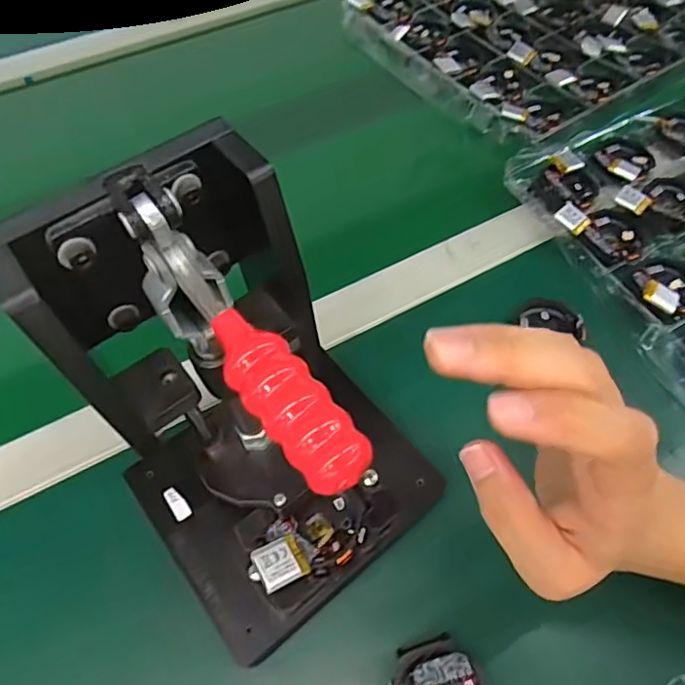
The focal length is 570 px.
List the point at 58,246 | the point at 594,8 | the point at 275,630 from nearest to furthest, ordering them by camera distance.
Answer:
1. the point at 58,246
2. the point at 275,630
3. the point at 594,8

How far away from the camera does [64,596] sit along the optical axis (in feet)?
1.084

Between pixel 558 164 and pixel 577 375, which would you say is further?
pixel 558 164

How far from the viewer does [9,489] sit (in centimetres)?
36.8

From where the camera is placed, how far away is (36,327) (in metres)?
0.185

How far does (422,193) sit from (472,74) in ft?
0.427

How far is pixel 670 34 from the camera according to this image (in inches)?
22.18

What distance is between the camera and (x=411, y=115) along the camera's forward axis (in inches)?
21.61

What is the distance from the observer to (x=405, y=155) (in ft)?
1.805

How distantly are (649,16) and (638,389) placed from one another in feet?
1.439

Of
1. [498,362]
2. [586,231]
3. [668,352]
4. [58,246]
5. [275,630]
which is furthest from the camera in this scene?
[586,231]

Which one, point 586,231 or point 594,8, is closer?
point 586,231

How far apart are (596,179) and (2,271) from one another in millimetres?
430

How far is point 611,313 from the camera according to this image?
39.1cm

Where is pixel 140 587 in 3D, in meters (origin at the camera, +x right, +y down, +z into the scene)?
(-0.110, 0.134, 0.327)

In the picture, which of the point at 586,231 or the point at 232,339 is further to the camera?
the point at 586,231

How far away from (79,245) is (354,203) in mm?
413

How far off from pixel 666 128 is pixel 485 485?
1.401 feet

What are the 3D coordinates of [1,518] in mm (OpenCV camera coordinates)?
(-200, 103, 358)

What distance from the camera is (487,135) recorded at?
500 mm

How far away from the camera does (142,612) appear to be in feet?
1.044

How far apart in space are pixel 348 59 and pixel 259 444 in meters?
0.460

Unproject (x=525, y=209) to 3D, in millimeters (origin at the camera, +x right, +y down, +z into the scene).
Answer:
(148, -107, 445)
